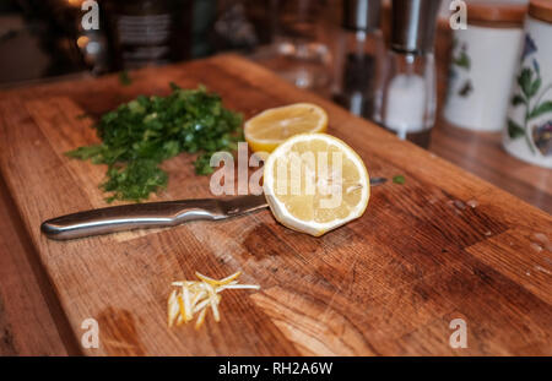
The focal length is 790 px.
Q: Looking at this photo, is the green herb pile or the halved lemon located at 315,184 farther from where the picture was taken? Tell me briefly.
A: The green herb pile is the more distant one.
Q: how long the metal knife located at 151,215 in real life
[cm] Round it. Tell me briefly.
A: It's about 20 cm long.
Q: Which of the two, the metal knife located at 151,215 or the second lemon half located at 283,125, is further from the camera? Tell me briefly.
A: The second lemon half is further away.
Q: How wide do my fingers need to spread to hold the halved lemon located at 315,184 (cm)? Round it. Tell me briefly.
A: Something like 6 cm.
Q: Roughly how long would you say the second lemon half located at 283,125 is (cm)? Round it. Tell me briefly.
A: Estimated 6 cm.
